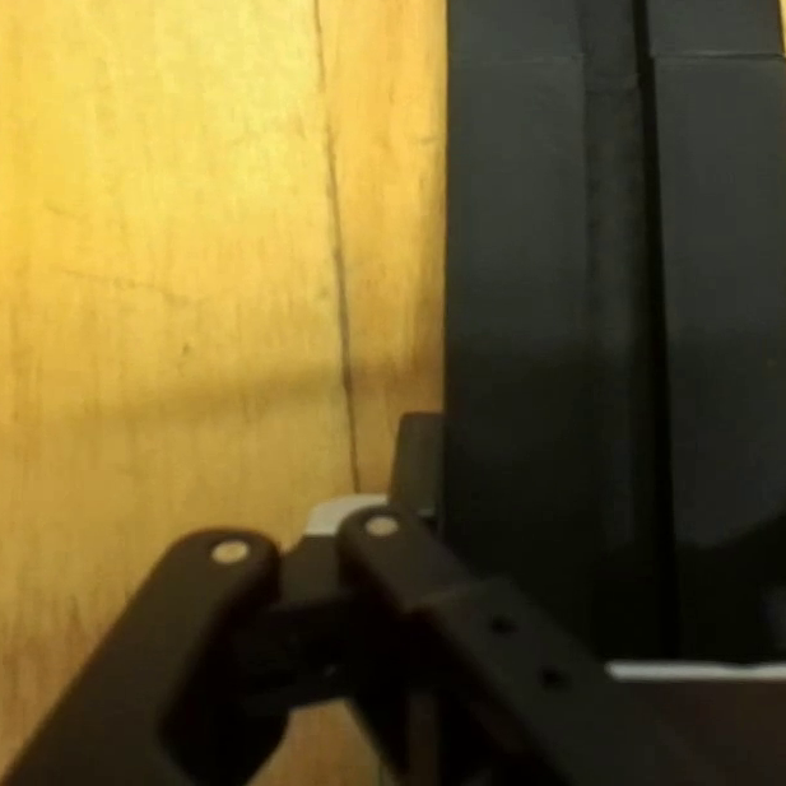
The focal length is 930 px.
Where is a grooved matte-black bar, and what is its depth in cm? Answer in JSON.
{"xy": [549, 424], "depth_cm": 15.8}
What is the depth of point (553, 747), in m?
0.077
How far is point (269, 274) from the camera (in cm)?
17.9
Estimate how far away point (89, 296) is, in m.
0.178
